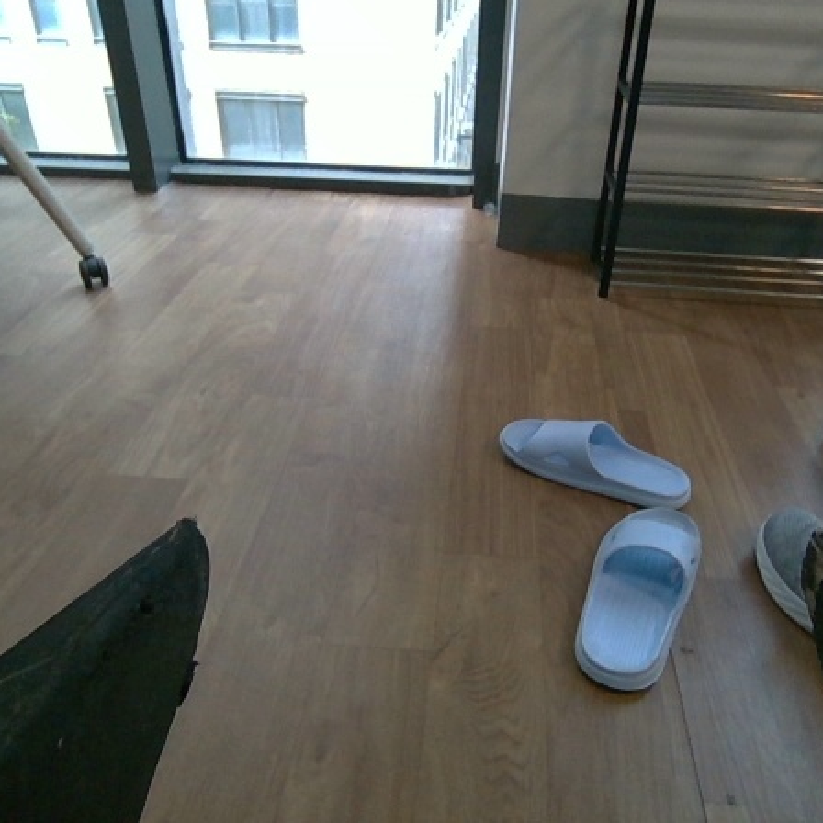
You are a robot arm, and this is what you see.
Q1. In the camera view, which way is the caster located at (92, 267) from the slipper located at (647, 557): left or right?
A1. left

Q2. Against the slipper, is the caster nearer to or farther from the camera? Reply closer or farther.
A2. farther

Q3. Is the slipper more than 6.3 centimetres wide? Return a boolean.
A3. True

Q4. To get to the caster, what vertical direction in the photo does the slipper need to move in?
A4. up

